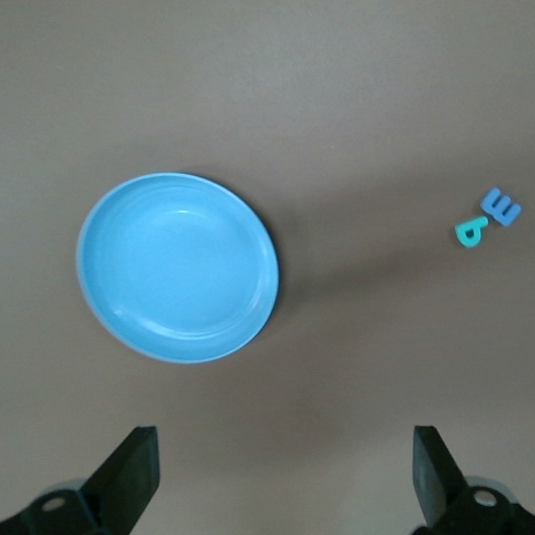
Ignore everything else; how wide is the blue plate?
19.8 cm
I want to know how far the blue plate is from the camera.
44.4 cm
